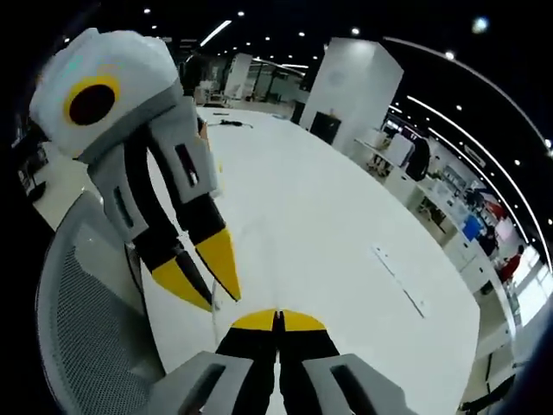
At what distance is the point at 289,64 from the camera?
3920 mm

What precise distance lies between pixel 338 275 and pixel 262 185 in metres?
0.350

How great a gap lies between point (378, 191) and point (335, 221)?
1.713ft

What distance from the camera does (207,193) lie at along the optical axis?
0.100m

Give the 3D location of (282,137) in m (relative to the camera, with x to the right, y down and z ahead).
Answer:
(0.037, -0.501, 1.031)

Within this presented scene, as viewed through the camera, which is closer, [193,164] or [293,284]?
[193,164]

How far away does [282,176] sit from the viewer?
64.4 cm

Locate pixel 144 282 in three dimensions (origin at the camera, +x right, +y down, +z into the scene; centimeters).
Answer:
(-23.4, 11.0, 24.7)

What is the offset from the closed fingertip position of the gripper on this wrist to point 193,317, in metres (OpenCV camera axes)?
(-0.144, 0.101, 0.112)

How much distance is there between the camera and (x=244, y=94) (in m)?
4.565

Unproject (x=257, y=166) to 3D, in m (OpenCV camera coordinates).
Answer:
(-0.070, -0.199, 0.654)

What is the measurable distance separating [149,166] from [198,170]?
567 millimetres

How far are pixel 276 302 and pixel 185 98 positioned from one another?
32.1cm

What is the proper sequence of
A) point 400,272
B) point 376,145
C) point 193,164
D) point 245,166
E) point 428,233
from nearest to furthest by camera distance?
point 193,164
point 400,272
point 245,166
point 428,233
point 376,145

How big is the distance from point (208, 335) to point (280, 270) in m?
0.190

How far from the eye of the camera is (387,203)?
80.1 cm

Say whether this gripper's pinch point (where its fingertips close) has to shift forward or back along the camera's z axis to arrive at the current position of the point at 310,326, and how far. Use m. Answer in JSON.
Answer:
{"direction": "back", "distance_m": 0.041}

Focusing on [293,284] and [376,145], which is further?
[376,145]

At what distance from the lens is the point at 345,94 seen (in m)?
1.827

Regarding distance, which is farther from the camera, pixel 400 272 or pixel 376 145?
pixel 376 145

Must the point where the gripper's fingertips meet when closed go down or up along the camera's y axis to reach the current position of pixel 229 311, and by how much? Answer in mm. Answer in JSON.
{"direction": "down", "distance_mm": 97}

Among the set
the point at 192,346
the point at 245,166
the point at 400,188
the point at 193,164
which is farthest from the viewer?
the point at 400,188

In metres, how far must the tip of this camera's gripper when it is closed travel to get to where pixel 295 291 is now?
0.221

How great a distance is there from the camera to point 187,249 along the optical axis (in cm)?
32.8

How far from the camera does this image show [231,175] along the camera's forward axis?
1.835 feet

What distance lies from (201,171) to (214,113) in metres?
1.362

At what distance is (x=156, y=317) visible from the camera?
0.214 meters
